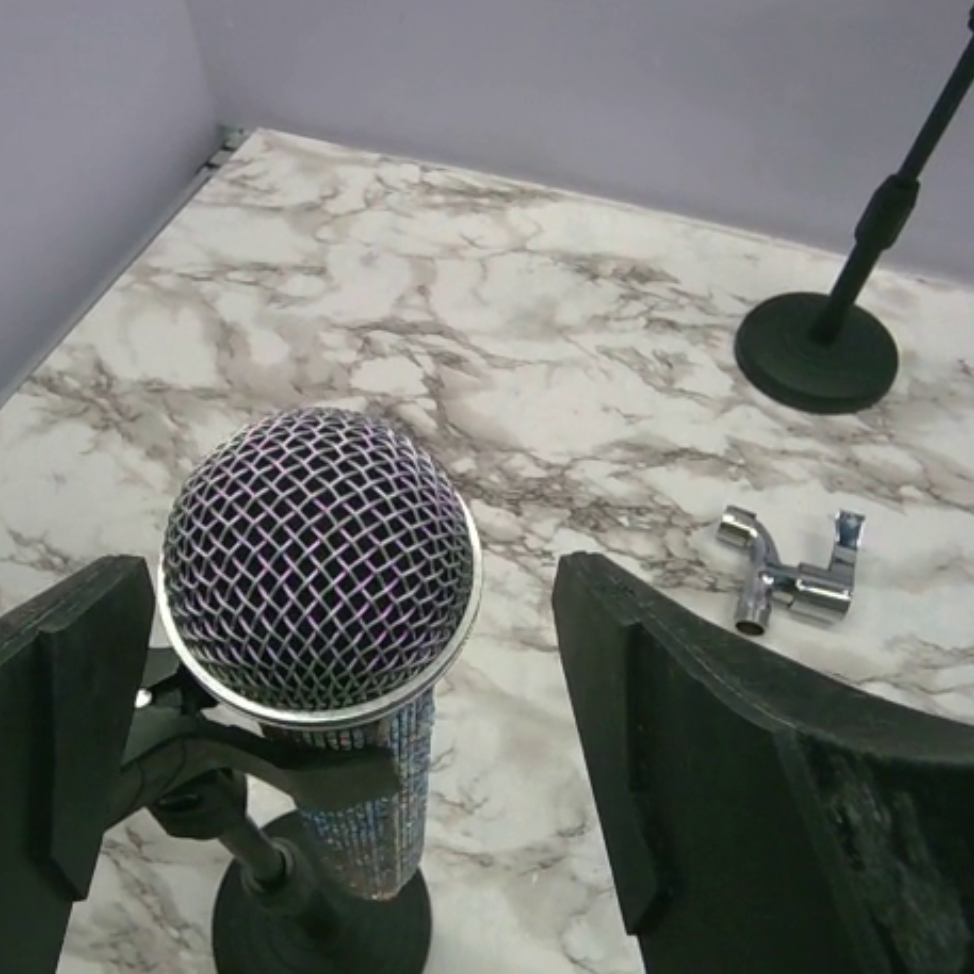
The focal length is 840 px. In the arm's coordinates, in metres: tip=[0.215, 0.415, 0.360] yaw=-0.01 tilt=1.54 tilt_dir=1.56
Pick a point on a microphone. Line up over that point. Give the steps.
Microphone: pixel (320, 559)
Spot straight below the gripper: (350, 577)
Error right in the image ≈ -0.001 m
Error up in the image ≈ -0.012 m, after correcting for the viewing angle (in raw pixels, the point is above the landing spot)
Image right, in the arm's axes = (cos(yaw), sin(yaw)) = (cos(-0.01), sin(-0.01)) = (1.000, -0.010)
Image up, in the arm's axes = (-sin(yaw), cos(yaw)) = (0.010, 1.000)
Move = error right × image right + error up × image up = -0.001 × (1.000, -0.010) + (-0.012) × (0.010, 1.000) = (-0.001, -0.012) m
Goal = tip + move = (0.215, 0.415) + (-0.001, -0.012) = (0.214, 0.403) m
Distance to move = √((-0.001)² + (-0.012)²) = 0.012 m
Lined up to begin with (within 0.02 m)? 0.012 < 0.02, so yes
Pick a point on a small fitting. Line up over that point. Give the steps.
Small fitting: pixel (819, 593)
Spot straight below the gripper: (350, 577)
Error right in the image ≈ 0.228 m
Error up in the image ≈ 0.159 m
Image right, in the arm's axes = (cos(yaw), sin(yaw)) = (cos(-0.01), sin(-0.01)) = (1.000, -0.010)
Image up, in the arm's axes = (-sin(yaw), cos(yaw)) = (0.010, 1.000)
Move = error right × image right + error up × image up = 0.228 × (1.000, -0.010) + 0.159 × (0.010, 1.000) = (0.230, 0.157) m
Goal = tip + move = (0.215, 0.415) + (0.230, 0.157) = (0.445, 0.572) m
Distance to move = √(0.230² + 0.157²) = 0.278 m
Lined up to begin with (within 0.02 m)? 0.278 ≥ 0.02, so no
